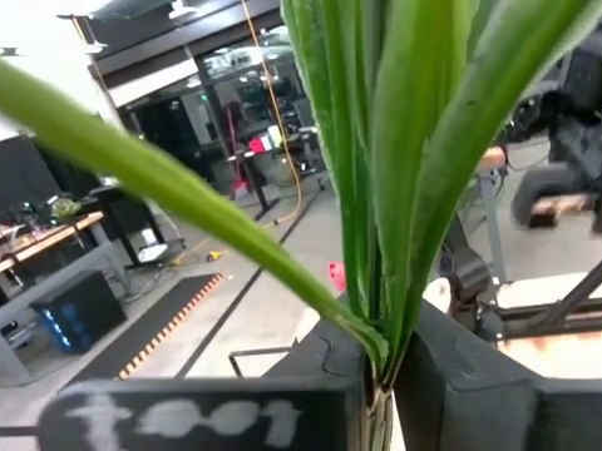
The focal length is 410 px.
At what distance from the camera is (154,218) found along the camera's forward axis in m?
4.492

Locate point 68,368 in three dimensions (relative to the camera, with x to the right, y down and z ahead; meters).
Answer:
(-1.569, 0.978, 2.903)

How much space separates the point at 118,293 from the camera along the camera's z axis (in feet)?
11.994

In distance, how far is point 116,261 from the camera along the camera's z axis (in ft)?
11.830

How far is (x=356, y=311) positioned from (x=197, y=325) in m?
3.013

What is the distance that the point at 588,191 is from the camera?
0.325 m

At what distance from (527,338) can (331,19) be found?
0.783m

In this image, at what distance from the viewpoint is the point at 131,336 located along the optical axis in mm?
3035

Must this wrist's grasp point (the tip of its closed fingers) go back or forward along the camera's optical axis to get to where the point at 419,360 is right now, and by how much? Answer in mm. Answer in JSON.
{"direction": "back", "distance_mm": 39}

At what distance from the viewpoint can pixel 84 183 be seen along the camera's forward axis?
12.837 feet

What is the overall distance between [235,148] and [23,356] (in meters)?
2.834

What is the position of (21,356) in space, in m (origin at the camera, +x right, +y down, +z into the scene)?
(-2.115, 1.002, 3.296)

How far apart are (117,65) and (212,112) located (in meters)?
1.224

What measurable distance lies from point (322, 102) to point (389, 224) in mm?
28

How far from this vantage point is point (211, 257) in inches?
160.81

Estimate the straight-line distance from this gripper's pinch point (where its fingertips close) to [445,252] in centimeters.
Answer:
64.7

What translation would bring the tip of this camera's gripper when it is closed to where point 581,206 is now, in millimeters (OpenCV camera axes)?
(223, -37, 222)

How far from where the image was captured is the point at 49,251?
3269mm

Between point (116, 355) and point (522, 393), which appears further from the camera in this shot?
point (116, 355)

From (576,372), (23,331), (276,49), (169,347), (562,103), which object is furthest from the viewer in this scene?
(276,49)

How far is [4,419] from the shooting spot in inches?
101.39

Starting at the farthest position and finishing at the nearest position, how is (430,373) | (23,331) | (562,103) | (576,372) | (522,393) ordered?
(23,331), (576,372), (562,103), (430,373), (522,393)

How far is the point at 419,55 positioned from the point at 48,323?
3498 millimetres

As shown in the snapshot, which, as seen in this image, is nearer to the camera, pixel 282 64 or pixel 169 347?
pixel 169 347

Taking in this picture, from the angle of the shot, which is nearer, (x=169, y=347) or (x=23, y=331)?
(x=169, y=347)

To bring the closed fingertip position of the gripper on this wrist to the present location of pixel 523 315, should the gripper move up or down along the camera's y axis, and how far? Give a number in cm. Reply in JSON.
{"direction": "down", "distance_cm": 15.1}

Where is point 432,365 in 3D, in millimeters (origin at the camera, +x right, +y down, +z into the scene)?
(21, 22, 62)
